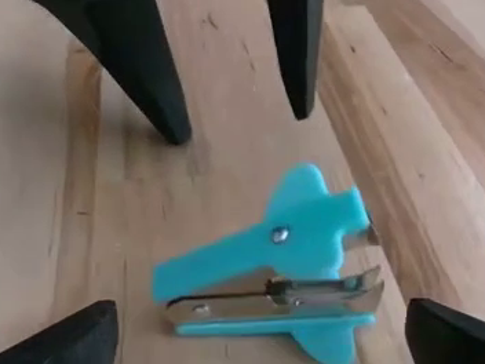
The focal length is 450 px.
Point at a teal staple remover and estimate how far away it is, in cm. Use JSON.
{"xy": [254, 286], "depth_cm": 10.7}
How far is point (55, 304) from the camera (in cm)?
12.3
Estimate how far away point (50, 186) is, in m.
0.149
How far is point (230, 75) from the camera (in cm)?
19.0
